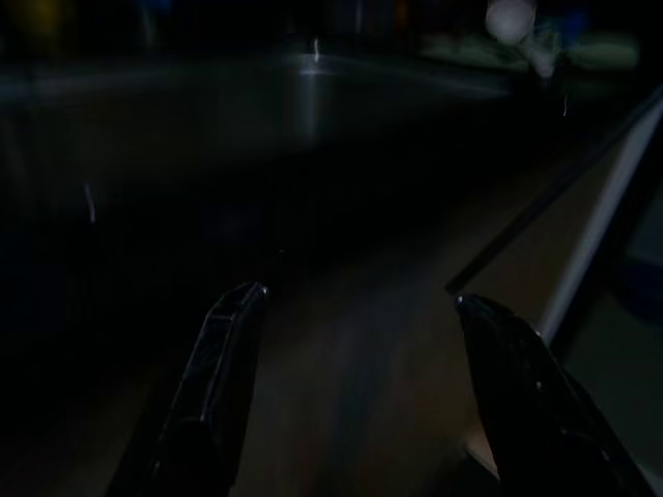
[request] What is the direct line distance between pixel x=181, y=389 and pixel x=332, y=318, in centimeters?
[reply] Roughly 20.6 cm in a straight line.
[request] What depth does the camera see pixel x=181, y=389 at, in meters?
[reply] Estimated at 0.070 m.
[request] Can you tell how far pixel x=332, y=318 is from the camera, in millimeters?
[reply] The depth is 274 mm.
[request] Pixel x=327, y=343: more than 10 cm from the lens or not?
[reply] Yes
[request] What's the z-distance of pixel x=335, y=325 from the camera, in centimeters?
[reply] Estimated at 28.1 cm.
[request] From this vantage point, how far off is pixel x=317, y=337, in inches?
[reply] Approximately 10.8 in.
